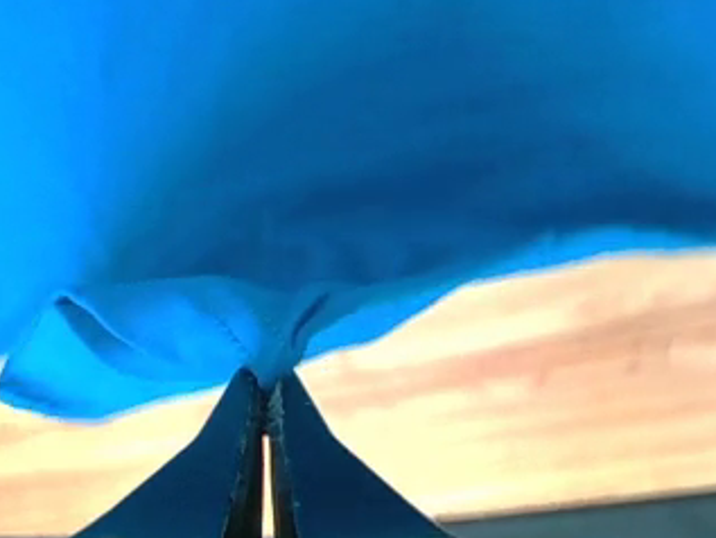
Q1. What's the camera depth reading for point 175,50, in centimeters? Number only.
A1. 23.9

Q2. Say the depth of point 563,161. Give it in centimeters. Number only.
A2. 23.3

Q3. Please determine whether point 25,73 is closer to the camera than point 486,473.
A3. yep

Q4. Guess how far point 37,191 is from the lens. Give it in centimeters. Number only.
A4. 27.1

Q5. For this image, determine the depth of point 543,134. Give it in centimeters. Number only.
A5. 23.1

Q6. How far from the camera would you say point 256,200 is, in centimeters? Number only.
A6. 25.7

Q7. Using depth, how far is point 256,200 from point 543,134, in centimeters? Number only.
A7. 8.3

